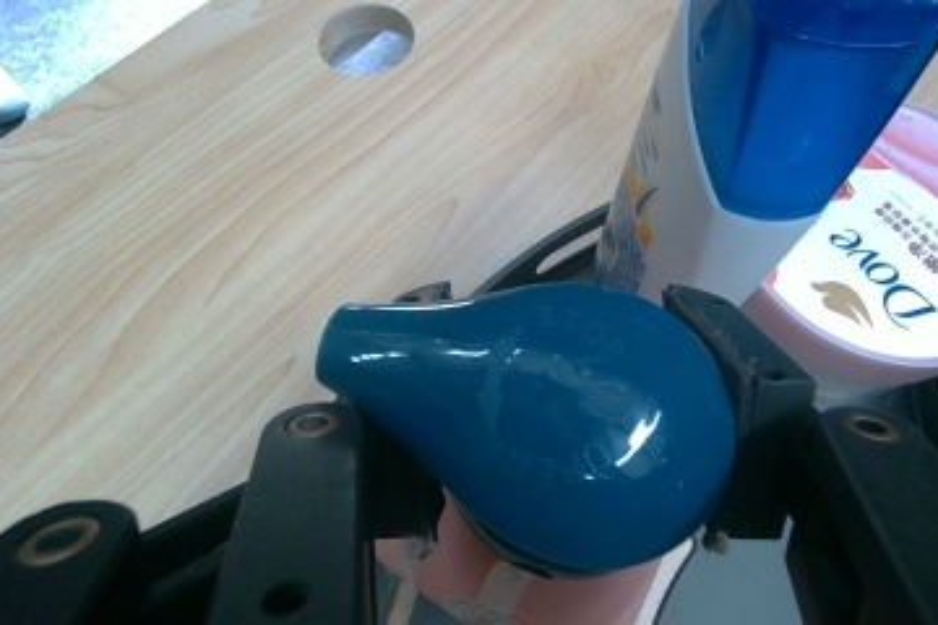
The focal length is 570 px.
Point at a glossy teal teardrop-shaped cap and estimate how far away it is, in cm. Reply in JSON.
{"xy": [545, 391], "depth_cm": 7.4}
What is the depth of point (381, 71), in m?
0.290
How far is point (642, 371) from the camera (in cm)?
7.5
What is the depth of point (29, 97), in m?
1.050
